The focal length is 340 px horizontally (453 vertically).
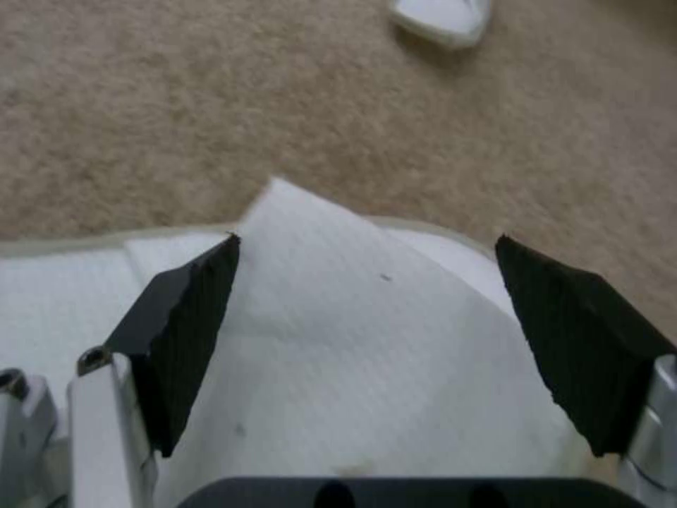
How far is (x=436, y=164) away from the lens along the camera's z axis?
22.7 centimetres

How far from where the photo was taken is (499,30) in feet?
1.251

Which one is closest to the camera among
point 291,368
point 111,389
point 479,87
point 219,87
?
point 111,389

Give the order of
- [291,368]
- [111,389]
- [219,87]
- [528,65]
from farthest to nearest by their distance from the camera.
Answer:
[528,65]
[219,87]
[291,368]
[111,389]

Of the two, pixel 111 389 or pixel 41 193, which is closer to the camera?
pixel 111 389

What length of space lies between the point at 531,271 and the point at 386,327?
58 millimetres

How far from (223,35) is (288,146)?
0.096 metres

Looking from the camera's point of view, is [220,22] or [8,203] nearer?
[8,203]

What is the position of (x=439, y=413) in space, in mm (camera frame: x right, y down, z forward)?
(42, 49, 138)

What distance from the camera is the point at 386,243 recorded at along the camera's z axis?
0.508ft

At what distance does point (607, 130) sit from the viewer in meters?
0.316

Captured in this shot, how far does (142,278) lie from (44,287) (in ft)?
0.106

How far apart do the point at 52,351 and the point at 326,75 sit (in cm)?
20.2

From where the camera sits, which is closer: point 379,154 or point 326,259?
point 326,259

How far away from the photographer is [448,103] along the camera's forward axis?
27.2 centimetres

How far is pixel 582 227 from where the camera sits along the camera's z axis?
0.230 metres

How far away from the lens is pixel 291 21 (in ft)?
0.891

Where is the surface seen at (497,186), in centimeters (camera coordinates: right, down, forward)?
(10.9, -3.5, 23.0)

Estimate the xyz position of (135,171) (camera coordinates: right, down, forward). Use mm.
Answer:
(-99, -31, 165)

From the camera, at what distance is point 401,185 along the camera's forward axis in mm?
208

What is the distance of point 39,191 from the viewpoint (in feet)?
0.480

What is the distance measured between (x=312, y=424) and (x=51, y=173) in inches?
5.68

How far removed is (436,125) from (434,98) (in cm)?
2.9
